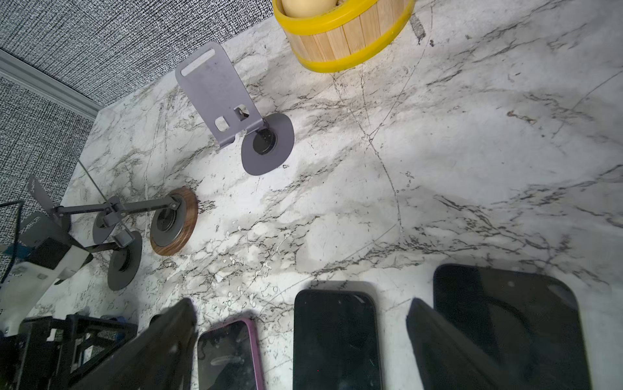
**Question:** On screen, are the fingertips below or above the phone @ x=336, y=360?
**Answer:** above

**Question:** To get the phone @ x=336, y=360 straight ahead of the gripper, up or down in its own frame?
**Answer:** down

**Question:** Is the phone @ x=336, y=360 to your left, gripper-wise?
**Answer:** no

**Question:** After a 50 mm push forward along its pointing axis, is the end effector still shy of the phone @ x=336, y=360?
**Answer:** no

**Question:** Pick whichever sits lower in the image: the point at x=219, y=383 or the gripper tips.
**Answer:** the point at x=219, y=383

